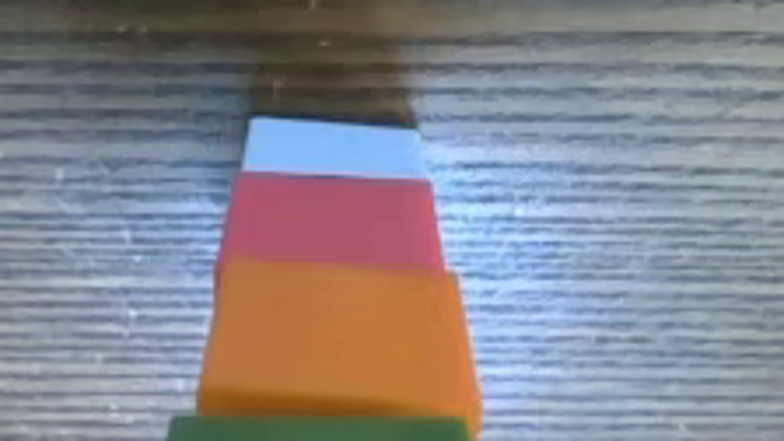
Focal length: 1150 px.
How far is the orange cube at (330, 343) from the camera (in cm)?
11.8
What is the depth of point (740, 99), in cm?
17.1
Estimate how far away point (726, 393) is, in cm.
19.4
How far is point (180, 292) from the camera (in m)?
0.19
